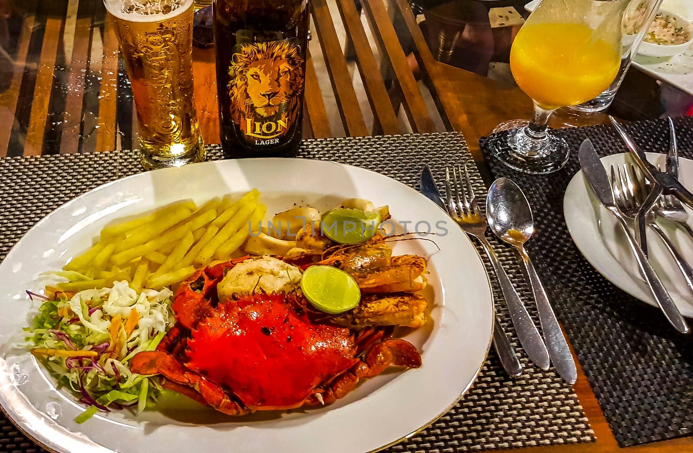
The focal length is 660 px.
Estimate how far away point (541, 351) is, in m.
0.465
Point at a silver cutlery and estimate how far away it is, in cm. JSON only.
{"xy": [499, 329], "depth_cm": 47.6}
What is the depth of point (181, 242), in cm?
48.5
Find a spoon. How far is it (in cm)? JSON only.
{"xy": [516, 235], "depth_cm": 53.8}
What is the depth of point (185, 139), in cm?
56.3
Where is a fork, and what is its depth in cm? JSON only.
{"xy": [477, 230], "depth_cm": 53.5}
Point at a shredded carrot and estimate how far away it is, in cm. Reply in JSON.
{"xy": [63, 352], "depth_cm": 41.9}
